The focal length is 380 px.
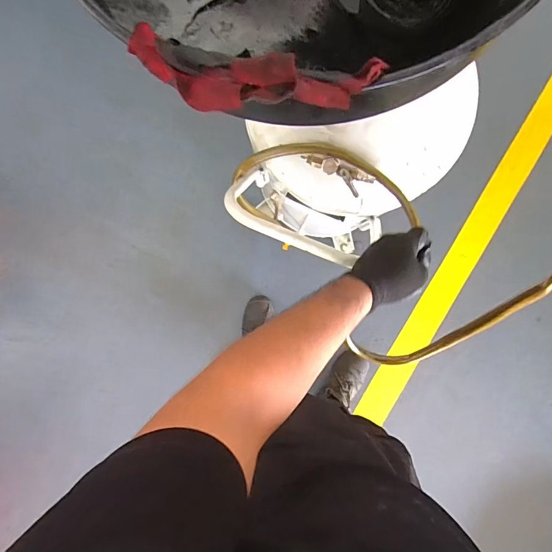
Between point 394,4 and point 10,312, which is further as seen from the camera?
point 10,312

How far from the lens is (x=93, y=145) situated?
1.41 m

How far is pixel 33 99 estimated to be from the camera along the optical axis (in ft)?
4.73

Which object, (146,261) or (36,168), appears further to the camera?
(36,168)

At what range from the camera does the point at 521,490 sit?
1.29 meters

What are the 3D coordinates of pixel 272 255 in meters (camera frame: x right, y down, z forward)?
(-0.013, -0.068, 1.270)

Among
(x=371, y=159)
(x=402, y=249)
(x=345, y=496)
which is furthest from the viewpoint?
(x=371, y=159)

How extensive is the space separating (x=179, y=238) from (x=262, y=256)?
0.29m

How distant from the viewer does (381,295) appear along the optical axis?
0.46 m

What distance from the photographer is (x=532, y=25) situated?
1.22 metres

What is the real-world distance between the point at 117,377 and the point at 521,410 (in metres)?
1.36

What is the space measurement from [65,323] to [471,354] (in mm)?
1394

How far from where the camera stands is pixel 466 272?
4.292ft

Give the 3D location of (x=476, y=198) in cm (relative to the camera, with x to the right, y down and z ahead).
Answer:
(68.4, -26.4, 130.5)

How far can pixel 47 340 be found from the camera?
4.307 ft

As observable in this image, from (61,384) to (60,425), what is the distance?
130mm

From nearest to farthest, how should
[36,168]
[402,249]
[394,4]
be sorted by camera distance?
[394,4], [402,249], [36,168]

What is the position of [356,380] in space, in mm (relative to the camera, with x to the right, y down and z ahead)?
(263, 338, 1241)

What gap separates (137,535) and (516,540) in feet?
5.22

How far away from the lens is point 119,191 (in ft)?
4.52

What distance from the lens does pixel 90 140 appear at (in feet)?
4.64

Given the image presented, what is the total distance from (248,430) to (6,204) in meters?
1.50
